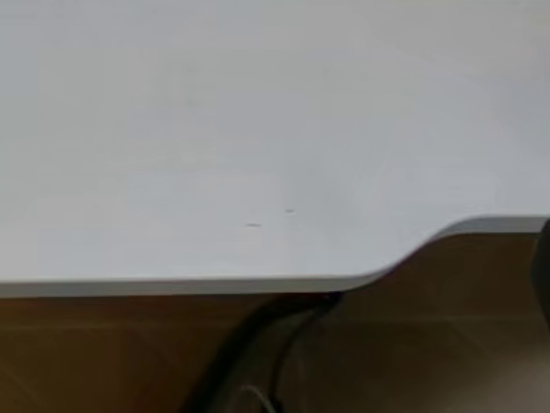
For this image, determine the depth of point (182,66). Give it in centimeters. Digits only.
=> 36.9
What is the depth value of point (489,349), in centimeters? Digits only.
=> 103.5
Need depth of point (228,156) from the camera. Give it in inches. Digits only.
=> 14.1
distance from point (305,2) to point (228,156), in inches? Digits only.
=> 3.3
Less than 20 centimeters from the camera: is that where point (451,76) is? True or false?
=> False.
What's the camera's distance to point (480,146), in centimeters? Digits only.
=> 39.7
